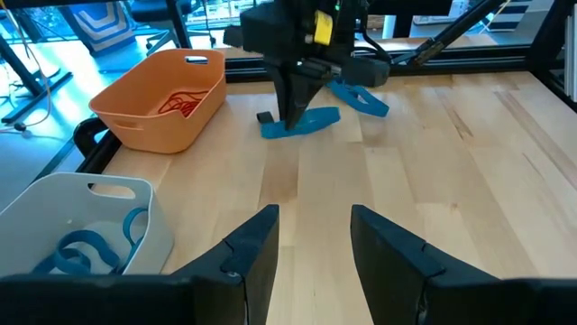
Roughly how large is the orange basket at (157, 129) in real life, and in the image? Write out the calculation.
True span ≈ 21.3 cm
Edges: (119, 138), (224, 59)
Apparent span = √((224 - 119)² + (138 - 59)²) = 131 px
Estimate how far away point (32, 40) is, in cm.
303.7
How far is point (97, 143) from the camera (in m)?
0.439
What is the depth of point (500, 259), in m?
0.282
